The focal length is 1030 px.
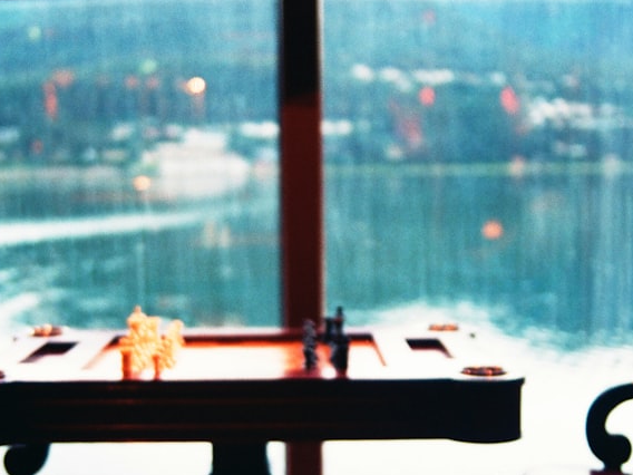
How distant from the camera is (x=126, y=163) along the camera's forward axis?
11.4 ft

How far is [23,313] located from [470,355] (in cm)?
162

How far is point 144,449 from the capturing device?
3.59 metres

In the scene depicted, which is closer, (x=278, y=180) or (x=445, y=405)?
(x=445, y=405)

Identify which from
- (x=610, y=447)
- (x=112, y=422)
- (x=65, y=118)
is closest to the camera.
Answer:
(x=112, y=422)

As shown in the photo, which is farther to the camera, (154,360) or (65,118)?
(65,118)

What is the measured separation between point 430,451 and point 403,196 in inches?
35.1

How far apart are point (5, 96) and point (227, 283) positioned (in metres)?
0.99

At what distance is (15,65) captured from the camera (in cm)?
346

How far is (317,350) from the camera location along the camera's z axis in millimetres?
2809

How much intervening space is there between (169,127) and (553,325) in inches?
58.8

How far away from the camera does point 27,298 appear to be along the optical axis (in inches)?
138

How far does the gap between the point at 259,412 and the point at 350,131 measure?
141 cm

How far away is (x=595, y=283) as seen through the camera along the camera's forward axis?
366cm

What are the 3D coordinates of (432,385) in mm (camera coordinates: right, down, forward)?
(263, 335, 2361)

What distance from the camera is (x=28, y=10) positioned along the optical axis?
3.44 meters

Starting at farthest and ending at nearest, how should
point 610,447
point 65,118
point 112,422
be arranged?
point 65,118
point 610,447
point 112,422

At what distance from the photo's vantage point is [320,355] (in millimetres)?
2800

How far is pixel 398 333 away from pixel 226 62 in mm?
1105

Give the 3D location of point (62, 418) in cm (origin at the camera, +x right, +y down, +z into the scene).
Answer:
(-59, 42, 235)

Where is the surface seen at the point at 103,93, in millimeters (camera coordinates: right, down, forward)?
(-724, -490, 3487)

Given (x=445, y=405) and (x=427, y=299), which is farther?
(x=427, y=299)

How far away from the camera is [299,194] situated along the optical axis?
3.43m
